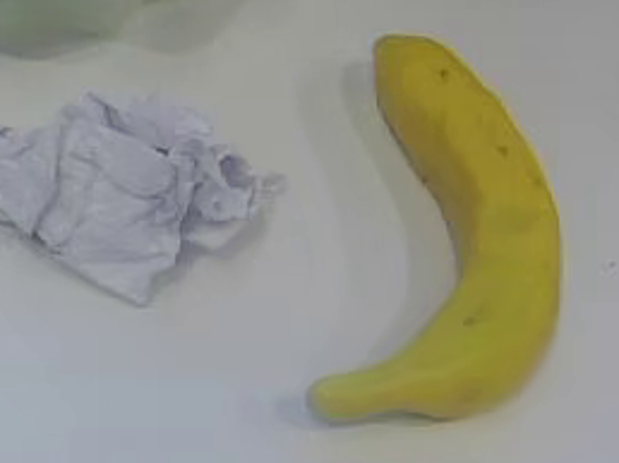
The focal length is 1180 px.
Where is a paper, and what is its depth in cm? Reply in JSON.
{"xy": [113, 185], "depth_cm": 42.9}
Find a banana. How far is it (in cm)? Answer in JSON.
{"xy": [481, 346], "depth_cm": 38.7}
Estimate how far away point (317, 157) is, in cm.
48.5
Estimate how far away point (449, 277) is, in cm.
44.9
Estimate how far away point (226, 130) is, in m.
0.494
